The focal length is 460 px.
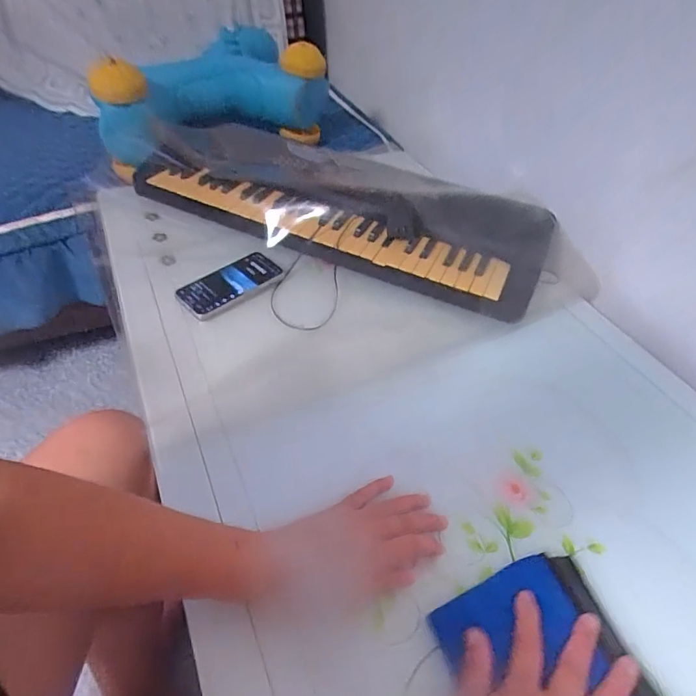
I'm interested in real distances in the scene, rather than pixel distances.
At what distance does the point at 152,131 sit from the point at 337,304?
1.747 feet

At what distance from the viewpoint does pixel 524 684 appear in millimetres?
370

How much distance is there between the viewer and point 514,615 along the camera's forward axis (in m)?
0.411

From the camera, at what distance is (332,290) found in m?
0.721

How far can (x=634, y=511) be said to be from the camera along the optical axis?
0.546 m

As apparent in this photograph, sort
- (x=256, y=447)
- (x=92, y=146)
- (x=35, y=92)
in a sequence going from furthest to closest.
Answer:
1. (x=35, y=92)
2. (x=92, y=146)
3. (x=256, y=447)

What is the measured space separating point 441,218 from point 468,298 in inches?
7.04

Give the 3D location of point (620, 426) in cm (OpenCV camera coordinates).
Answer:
(34.8, 10.0, 58.2)

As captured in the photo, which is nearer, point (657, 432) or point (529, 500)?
point (529, 500)

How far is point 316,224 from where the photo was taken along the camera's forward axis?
774mm

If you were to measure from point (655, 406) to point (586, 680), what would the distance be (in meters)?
0.354

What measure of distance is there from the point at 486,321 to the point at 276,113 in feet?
2.528

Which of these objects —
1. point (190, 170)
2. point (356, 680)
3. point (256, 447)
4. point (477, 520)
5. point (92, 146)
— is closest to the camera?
point (356, 680)

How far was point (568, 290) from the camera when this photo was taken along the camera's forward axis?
0.764 m

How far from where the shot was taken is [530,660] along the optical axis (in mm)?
383

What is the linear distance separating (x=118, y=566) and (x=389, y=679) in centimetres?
23.7

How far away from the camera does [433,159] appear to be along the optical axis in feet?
3.475

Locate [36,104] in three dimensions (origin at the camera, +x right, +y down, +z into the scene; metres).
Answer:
(-0.758, -0.592, 1.108)

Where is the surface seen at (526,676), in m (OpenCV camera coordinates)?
(0.147, 0.269, 0.374)

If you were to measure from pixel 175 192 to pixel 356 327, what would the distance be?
1.460ft

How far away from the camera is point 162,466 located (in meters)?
0.516
